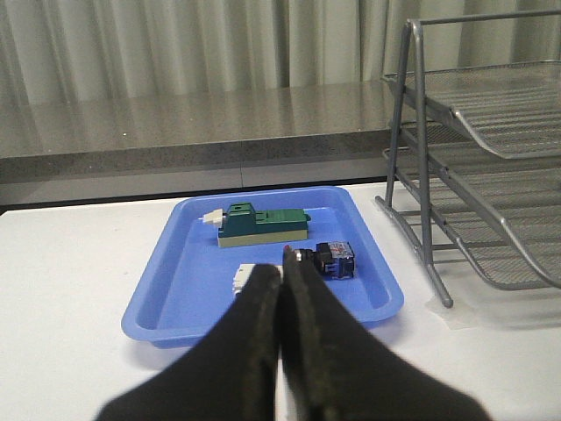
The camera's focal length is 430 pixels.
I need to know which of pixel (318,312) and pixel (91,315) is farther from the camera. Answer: pixel (91,315)
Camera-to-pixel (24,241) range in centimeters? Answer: 63.8
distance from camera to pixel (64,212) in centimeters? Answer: 72.9
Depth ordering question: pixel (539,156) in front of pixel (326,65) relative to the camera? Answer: yes
